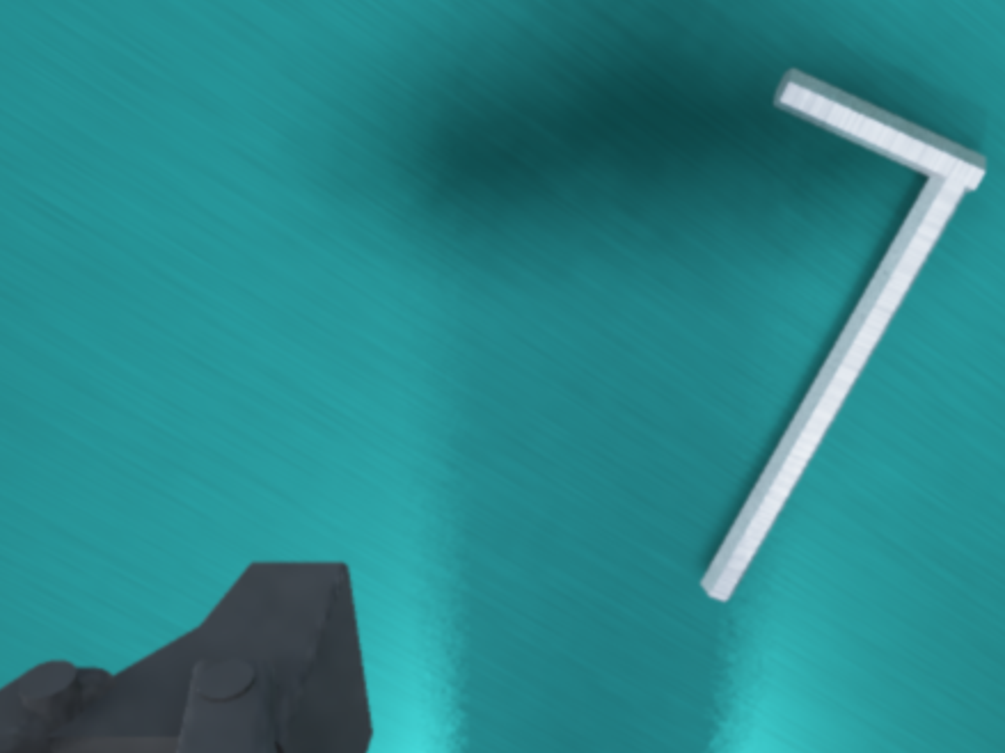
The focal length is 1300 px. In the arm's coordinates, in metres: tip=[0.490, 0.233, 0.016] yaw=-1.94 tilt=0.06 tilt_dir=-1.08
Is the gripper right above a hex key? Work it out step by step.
Hex key: pixel (873, 310)
Spot straight below the gripper: (676, 341)
Gap right in the image ≈ 0.029 m
Gap up in the image ≈ 0.007 m
Image right, in the arm's axes = (cos(yaw), sin(yaw)) = (cos(-1.94), sin(-1.94)) = (-0.361, -0.933)
Image up, in the arm's axes = (-sin(yaw), cos(yaw)) = (0.933, -0.361)
Move = gap right × image right + gap up × image up = 0.029 × (-0.361, -0.933) + 0.007 × (0.933, -0.361) = (-0.004, -0.030) m
Target = tip + move = (0.490, 0.233) + (-0.004, -0.030) = (0.486, 0.203) m
Distance to move = √((-0.004)² + (-0.030)²) = 0.030 m
Lined up (within 0.02 m)? 0.030 ≥ 0.02, so no
